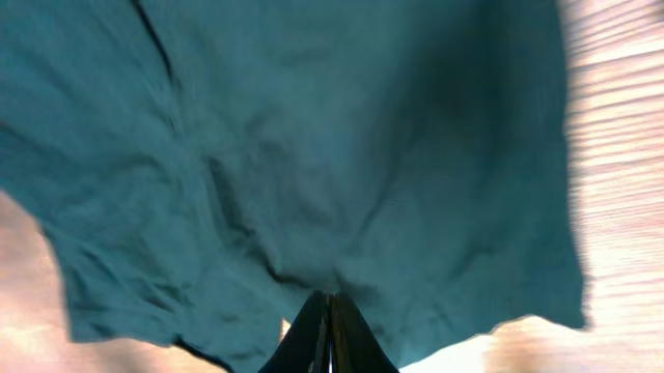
Measured from the fingertips, the shorts @ (310, 135) is 7.1 inches away.
